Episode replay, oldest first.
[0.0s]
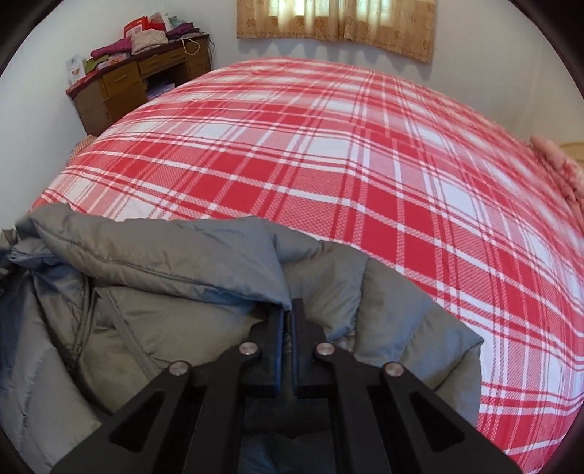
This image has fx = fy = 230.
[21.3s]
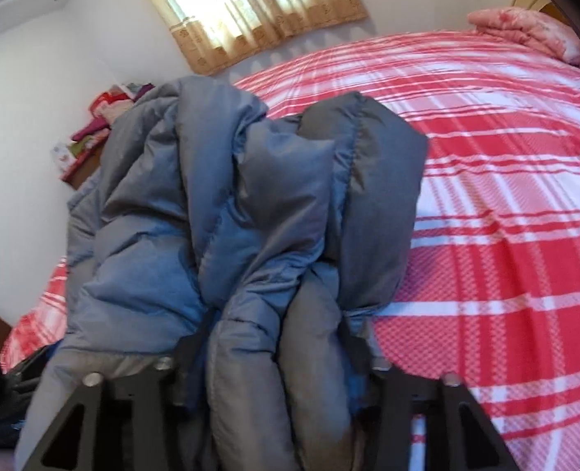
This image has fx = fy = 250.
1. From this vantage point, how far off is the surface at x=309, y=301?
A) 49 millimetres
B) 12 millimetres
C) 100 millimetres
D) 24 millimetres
C) 100 millimetres
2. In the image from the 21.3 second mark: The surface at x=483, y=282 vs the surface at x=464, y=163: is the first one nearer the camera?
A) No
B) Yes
B) Yes
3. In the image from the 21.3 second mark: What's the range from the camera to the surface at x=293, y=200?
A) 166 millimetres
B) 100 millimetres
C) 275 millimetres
B) 100 millimetres
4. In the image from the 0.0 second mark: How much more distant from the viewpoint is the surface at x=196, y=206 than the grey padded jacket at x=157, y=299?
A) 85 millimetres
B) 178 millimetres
A) 85 millimetres
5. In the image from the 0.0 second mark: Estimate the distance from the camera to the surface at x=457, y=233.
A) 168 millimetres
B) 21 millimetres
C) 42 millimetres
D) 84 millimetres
A) 168 millimetres
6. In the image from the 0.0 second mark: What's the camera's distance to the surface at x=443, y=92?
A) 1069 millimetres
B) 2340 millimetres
A) 1069 millimetres
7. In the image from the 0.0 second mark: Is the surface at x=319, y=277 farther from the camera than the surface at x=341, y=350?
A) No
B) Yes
B) Yes
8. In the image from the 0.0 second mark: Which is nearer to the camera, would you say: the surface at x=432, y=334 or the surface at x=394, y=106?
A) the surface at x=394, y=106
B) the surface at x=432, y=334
B) the surface at x=432, y=334
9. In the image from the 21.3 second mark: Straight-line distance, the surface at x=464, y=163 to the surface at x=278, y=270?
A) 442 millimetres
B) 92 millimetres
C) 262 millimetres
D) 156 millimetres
D) 156 millimetres
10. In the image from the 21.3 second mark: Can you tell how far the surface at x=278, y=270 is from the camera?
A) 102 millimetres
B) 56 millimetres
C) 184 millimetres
A) 102 millimetres
